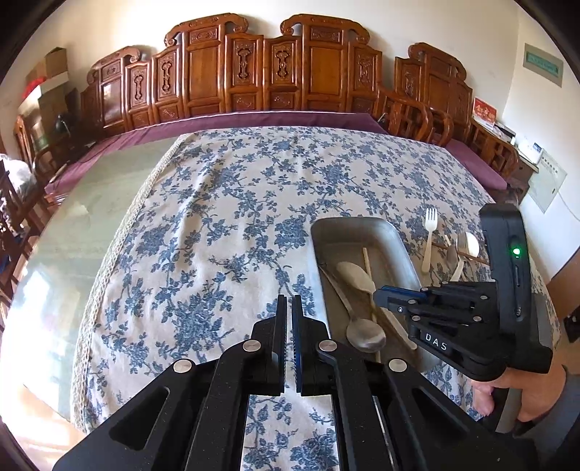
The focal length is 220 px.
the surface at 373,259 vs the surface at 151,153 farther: The surface at 151,153
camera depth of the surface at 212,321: 247 millimetres
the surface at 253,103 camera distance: 1092 millimetres
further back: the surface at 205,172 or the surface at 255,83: The surface at 255,83
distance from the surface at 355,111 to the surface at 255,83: 618 millimetres
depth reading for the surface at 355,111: 1137 millimetres
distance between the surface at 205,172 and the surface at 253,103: 935 millimetres
